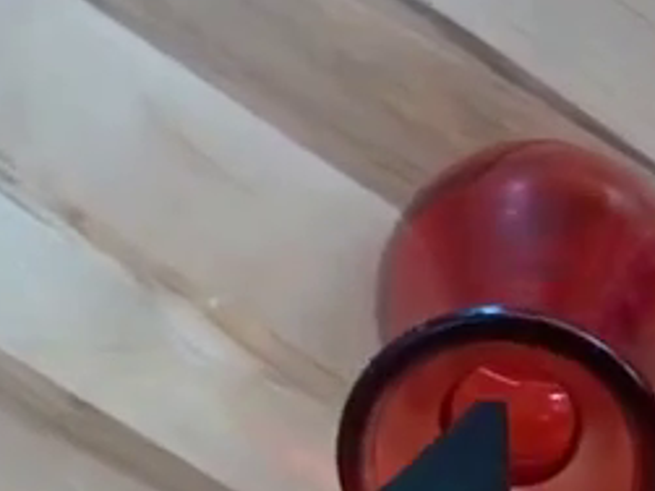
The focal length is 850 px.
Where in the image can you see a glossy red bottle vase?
[528,351]

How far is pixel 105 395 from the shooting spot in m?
0.235

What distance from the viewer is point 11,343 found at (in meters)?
0.237

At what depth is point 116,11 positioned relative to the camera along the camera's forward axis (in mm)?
212

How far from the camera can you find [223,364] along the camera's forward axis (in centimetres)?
22.6

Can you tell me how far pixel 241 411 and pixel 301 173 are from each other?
65mm

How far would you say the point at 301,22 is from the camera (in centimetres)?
20.3

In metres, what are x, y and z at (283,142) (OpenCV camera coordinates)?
(-0.009, -0.024, 0.210)

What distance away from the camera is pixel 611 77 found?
189mm

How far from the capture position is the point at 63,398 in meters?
0.237

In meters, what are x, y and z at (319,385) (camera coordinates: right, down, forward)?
(-0.001, 0.036, 0.221)

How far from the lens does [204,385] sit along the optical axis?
228mm

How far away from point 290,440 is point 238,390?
0.061 feet

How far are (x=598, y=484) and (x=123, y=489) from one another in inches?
6.67

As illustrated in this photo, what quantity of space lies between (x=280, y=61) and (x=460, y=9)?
0.044m

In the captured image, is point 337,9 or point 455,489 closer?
point 455,489

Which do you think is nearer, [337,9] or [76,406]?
[337,9]

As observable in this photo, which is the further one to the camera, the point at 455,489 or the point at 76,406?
the point at 76,406
